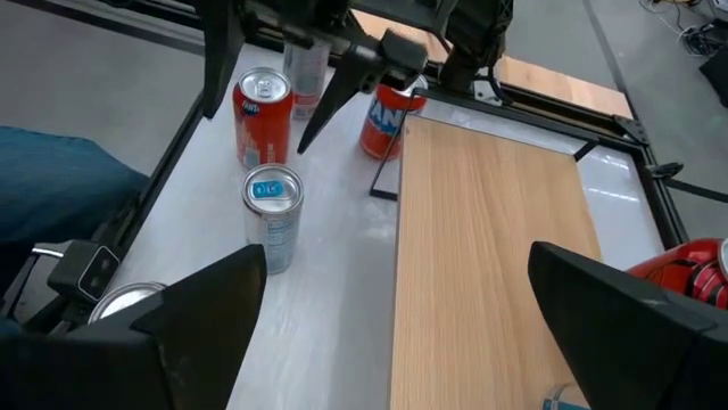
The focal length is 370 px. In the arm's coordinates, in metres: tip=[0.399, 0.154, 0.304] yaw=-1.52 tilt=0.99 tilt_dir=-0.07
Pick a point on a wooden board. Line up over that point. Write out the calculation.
Wooden board: at (489, 251)
Where the gripper would land: (315, 403)
Error right in the image ≈ 0.129 m
Error up in the image ≈ 0.102 m
Image right, in the arm's axes = (cos(yaw), sin(yaw)) = (cos(-1.52), sin(-1.52)) = (0.051, -0.999)
Image up, in the arm's axes = (-sin(yaw), cos(yaw)) = (0.999, 0.051)
Move = error right × image right + error up × image up = 0.129 × (0.051, -0.999) + 0.102 × (0.999, 0.051) = (0.108, -0.124) m
Target = tip + move = (0.399, 0.154) + (0.108, -0.124) = (0.507, 0.030) m
Length of the move = √(0.108² + (-0.124)²) = 0.164 m
Lined up before the move (within 0.02 m)? 0.164 ≥ 0.02, so no
